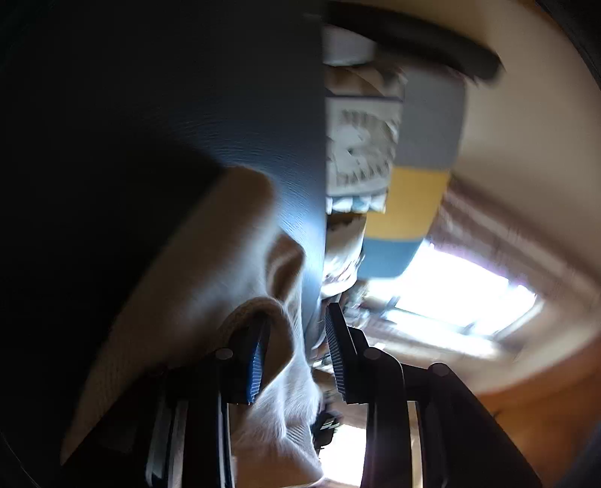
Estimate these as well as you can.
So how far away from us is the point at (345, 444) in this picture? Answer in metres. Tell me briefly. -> 2.506 m, roughly.
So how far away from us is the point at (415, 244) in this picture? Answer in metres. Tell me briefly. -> 1.034 m, roughly.
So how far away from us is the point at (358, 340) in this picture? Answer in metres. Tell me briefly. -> 0.088 m, roughly.
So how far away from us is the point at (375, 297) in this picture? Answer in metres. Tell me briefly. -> 1.919 m, roughly.
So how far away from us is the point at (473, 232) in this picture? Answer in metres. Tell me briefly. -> 0.907 m, roughly.
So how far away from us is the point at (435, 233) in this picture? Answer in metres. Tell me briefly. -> 1.041 m, roughly.
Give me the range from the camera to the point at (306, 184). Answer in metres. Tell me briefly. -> 0.232 m or so.
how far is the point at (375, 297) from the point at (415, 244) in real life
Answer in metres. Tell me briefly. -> Approximately 1.001 m.
